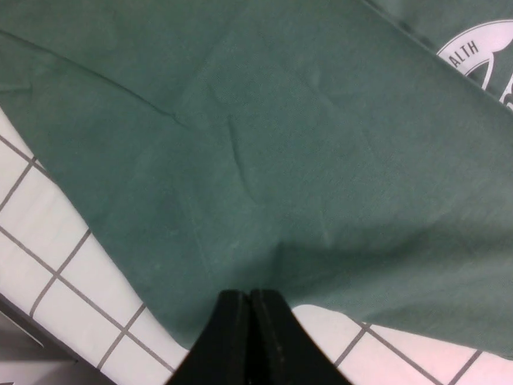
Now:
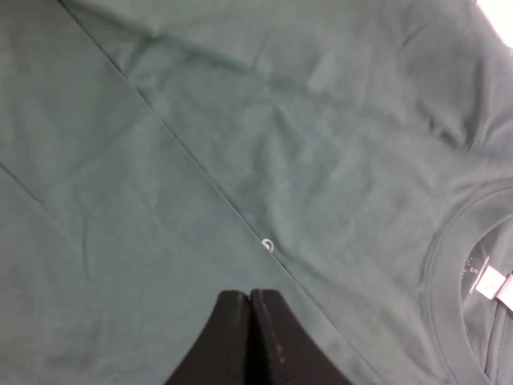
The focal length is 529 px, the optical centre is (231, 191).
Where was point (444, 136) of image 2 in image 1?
out of view
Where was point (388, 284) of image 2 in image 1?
out of view
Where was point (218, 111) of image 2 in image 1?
out of view
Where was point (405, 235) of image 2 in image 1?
out of view
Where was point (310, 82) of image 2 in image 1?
out of view
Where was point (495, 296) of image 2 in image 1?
out of view
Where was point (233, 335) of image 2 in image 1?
on the gripper
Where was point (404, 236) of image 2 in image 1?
out of view
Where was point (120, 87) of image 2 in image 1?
out of view
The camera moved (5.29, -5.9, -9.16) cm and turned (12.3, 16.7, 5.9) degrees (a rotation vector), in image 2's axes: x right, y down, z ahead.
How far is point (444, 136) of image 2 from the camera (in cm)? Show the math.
In image 1: out of view, so can't triangulate
Depth by eye ~ 40.5 cm
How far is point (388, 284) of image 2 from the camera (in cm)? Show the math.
In image 1: out of view, so can't triangulate
Depth by eye ~ 38.3 cm
